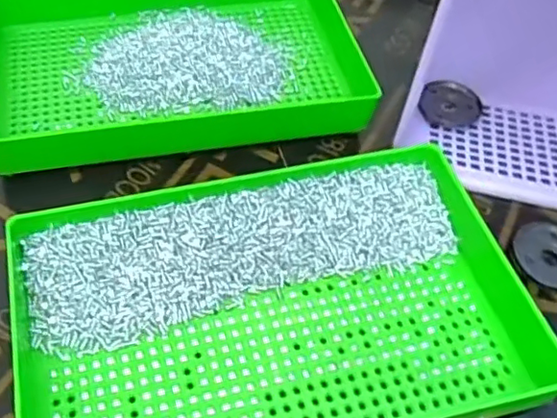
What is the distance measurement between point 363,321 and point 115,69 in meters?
0.23

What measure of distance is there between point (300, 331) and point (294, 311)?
0.01 metres

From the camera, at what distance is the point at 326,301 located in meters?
0.32

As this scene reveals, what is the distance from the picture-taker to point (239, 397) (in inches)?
11.27

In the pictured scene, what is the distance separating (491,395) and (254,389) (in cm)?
11.4

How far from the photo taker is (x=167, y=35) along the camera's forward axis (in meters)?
0.42

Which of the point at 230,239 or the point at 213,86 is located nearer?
the point at 230,239

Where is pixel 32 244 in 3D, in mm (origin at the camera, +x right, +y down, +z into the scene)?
(-129, 19, 306)

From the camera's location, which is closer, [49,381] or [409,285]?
[49,381]

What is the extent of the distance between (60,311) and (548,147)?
325 millimetres

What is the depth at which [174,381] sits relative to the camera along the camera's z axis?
287 millimetres

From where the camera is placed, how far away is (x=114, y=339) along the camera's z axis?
29.3 centimetres

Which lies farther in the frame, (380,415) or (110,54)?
(110,54)

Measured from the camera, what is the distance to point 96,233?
31.1 cm

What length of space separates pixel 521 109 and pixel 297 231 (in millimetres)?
205

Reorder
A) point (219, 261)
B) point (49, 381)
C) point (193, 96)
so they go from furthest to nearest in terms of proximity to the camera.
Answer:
point (193, 96) > point (219, 261) > point (49, 381)

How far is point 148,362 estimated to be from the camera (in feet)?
0.95

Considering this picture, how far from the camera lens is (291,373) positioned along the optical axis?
0.972 ft

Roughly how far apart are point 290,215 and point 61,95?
179mm

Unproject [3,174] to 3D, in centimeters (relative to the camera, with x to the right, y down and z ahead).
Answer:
(-16.6, -2.1, 34.9)

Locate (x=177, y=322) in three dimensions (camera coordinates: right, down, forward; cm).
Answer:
(-5.1, 5.7, 30.2)

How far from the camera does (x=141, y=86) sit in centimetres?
39.2

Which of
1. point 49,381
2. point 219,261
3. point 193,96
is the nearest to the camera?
point 49,381
